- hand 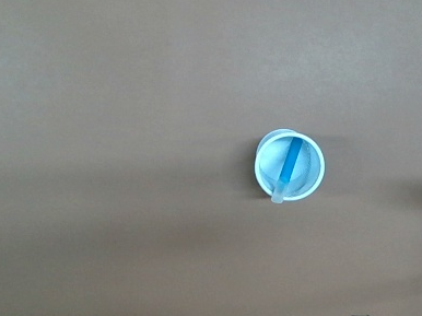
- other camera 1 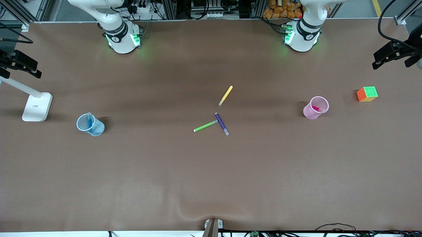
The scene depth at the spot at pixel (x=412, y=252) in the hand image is 63.1 centimeters.
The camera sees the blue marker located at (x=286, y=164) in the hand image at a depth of 60.5 centimeters.
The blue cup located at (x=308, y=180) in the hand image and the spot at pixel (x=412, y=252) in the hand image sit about 22.6 centimeters from each other.
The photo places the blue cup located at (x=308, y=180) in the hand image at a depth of 56.6 centimeters.
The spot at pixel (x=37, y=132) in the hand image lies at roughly 66.6 centimeters from the camera.
